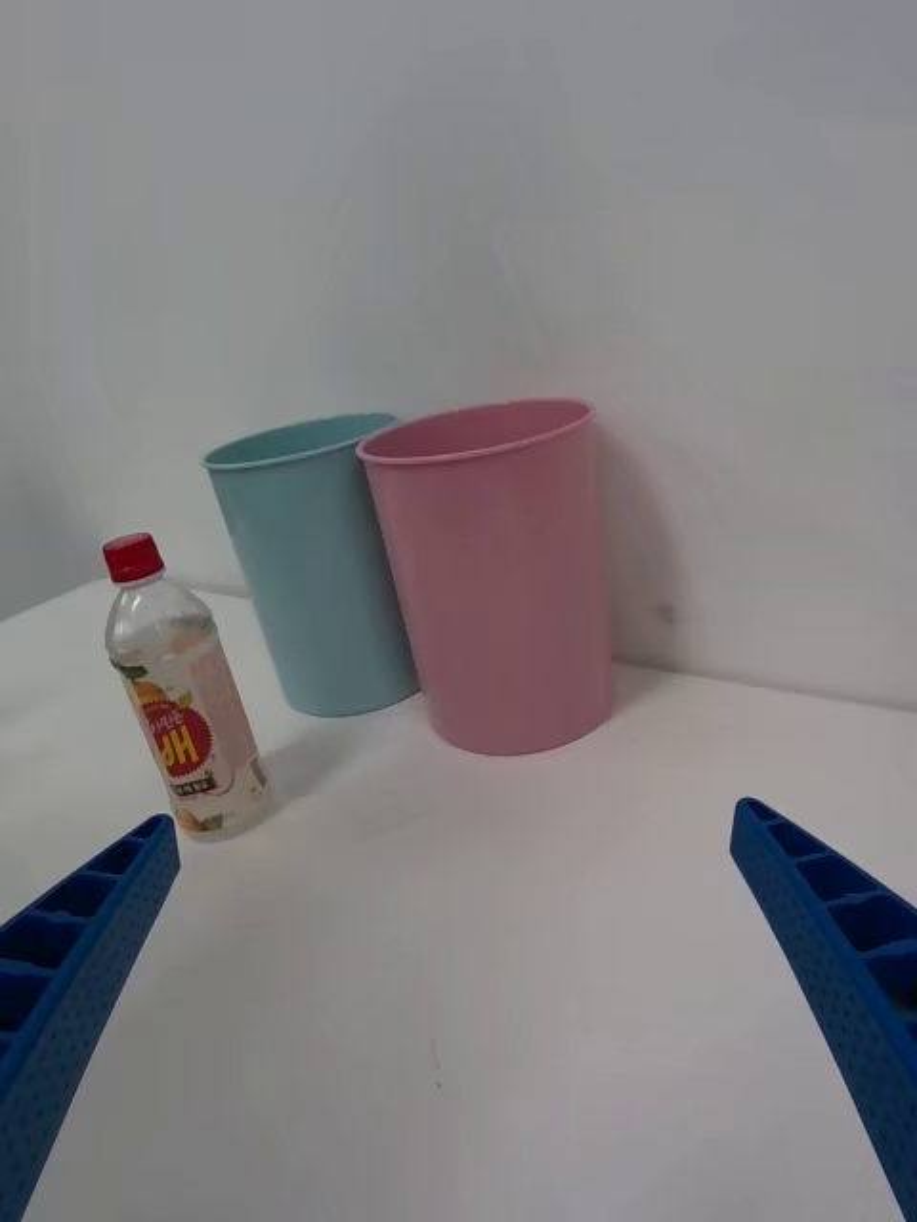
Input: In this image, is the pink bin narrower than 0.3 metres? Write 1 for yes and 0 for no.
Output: 1
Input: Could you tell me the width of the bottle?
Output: Probably around 0.061 metres.
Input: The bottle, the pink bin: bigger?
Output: The pink bin, in real size.
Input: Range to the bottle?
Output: I'd estimate 0.457 metres.
